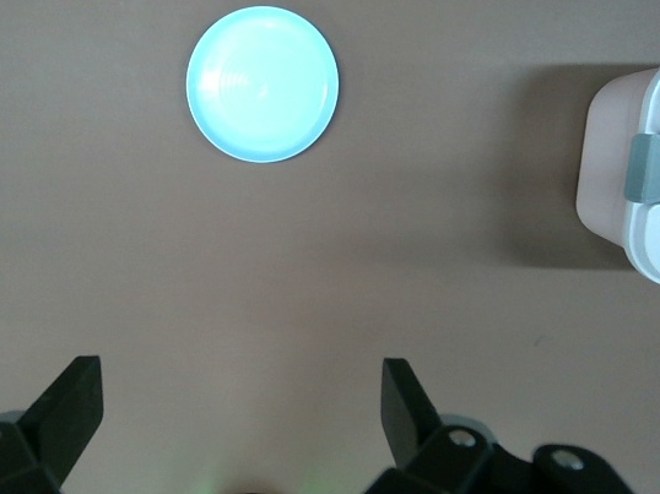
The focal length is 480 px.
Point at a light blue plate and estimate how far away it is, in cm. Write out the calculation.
Pixel: (263, 74)
Edges: (262, 6), (262, 162)
Size in the image = 162 - 6 = 156 px
Actual size ≈ 18.6 cm
Distance from the camera = focal length × actual size / size in the image = 480 × 18.6 / 156 = 57.2 cm
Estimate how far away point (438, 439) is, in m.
0.106
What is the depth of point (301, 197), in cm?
61.9
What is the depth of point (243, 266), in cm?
64.0
